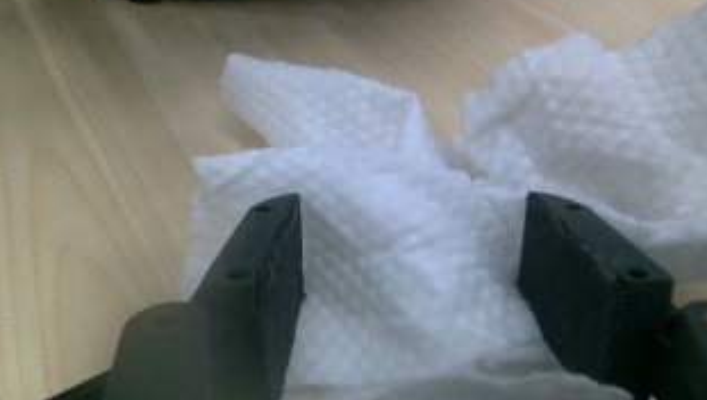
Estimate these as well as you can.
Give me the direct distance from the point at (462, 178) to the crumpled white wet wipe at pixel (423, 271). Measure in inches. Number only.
0.9

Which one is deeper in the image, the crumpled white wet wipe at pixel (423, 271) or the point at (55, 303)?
point at (55, 303)

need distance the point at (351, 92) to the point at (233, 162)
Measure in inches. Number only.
1.3

